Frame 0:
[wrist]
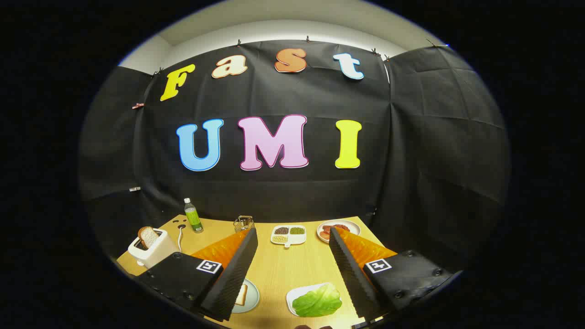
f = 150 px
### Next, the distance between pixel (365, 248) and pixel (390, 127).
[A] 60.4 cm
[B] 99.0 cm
B

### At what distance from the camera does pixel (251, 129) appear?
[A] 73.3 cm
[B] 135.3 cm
A

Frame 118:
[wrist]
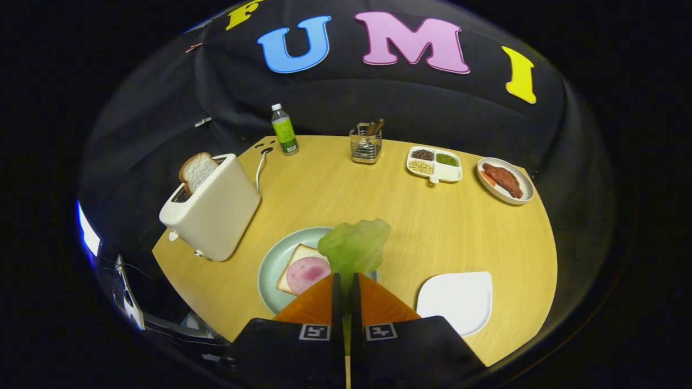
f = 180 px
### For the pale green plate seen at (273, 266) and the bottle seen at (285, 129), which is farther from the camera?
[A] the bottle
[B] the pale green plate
A

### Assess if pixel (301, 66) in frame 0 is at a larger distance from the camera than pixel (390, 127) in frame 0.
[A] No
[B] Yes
A

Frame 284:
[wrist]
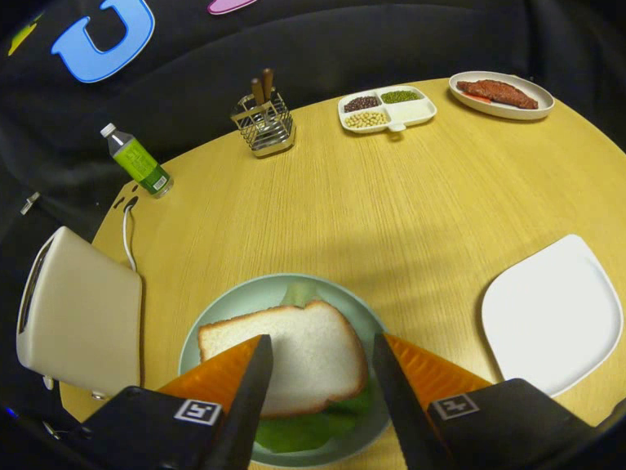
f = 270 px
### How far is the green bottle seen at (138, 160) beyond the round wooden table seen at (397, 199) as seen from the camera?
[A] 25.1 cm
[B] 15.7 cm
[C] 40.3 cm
B

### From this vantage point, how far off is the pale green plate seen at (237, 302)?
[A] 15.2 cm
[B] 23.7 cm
B

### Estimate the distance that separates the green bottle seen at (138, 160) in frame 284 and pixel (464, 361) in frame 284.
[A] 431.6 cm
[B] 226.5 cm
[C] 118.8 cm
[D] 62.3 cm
D

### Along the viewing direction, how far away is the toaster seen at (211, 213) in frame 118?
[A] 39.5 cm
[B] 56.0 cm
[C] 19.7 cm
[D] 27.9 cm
D

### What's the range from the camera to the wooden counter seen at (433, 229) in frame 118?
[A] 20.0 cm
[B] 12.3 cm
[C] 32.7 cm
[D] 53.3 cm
C

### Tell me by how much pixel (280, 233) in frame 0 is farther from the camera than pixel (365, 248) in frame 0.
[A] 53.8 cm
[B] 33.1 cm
A

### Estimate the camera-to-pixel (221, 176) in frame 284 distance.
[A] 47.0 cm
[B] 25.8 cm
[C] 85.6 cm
A

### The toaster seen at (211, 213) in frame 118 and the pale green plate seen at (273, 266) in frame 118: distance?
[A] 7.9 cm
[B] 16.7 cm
B

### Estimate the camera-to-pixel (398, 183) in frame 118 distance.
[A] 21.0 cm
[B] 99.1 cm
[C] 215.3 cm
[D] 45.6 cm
D

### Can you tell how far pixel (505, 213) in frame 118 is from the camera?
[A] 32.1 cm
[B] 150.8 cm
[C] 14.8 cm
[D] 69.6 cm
A

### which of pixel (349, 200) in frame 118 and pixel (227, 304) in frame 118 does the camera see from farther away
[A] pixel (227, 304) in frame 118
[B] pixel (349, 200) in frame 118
B

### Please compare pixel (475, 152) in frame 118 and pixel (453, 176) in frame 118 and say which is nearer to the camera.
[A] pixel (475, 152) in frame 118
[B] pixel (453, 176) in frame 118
B

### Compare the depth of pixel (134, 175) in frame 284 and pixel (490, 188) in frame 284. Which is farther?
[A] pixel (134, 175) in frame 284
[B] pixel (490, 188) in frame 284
A

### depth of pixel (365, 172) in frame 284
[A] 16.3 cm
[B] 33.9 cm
B

